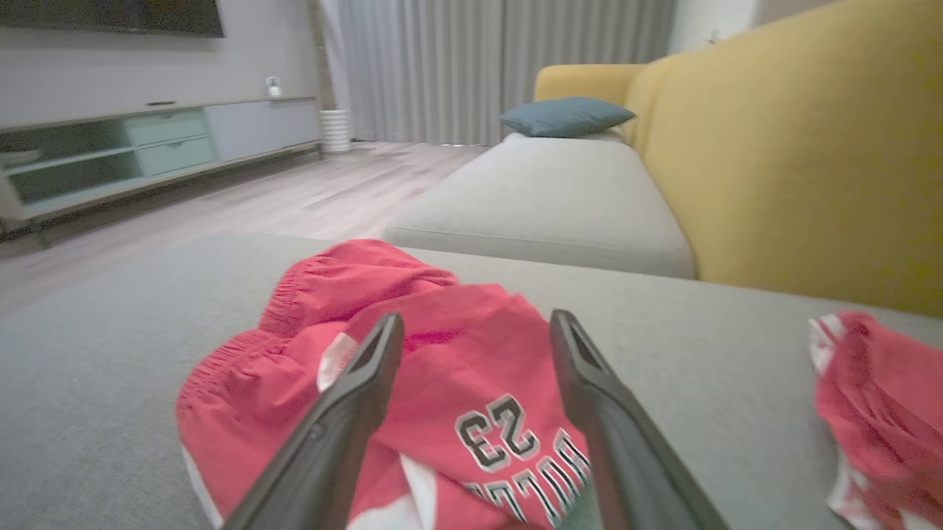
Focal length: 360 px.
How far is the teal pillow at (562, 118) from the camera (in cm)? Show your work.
Real size ≈ 52.8 cm
Edges: (508, 125), (628, 110)
Apparent size = √((628 − 508)² + (125 − 110)²) = 121 px
Distance from the camera = focal length × real size ÷ apparent size = 360 × 52.8 ÷ 121 = 157.1 cm
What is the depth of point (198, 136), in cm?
204.2
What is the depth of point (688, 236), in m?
0.663
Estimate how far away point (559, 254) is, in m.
0.588
